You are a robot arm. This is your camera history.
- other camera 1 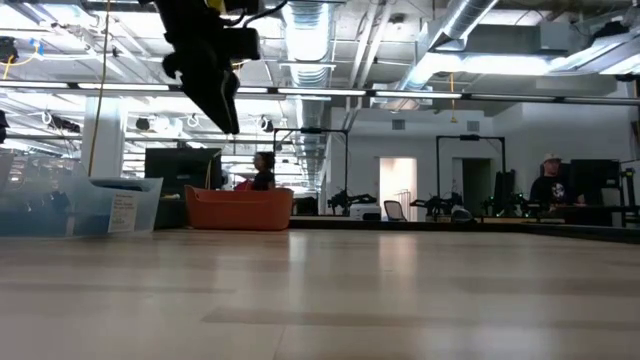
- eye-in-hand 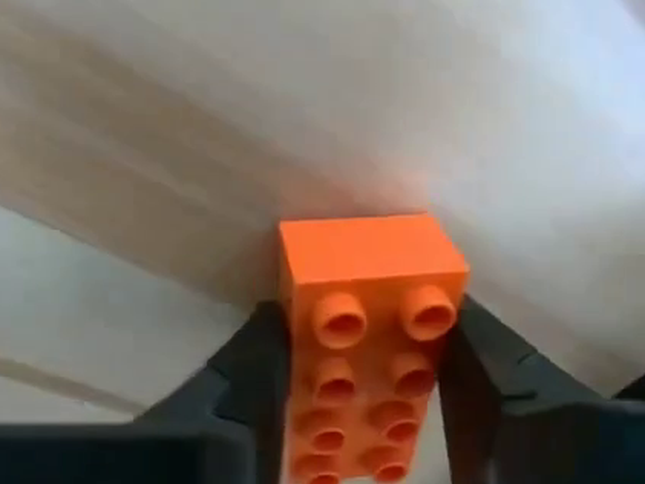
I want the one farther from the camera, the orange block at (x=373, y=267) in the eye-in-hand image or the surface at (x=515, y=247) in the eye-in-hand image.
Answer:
The surface at (x=515, y=247) in the eye-in-hand image
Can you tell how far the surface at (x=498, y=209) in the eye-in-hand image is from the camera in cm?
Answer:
11 centimeters
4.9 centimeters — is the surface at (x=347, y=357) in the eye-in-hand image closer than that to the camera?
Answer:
No
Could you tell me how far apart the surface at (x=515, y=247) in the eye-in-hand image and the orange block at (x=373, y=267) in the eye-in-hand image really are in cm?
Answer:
5 centimeters
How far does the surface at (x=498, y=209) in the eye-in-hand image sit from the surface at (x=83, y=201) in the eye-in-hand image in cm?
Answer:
9 centimeters
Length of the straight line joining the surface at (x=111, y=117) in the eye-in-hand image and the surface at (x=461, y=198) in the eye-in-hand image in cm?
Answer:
7 centimeters
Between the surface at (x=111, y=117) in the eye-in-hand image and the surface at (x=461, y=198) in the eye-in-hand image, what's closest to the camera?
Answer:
The surface at (x=111, y=117) in the eye-in-hand image
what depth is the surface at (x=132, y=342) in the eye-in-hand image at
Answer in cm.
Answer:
12 centimeters
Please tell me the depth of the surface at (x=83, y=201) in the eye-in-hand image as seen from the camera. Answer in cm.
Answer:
9 centimeters
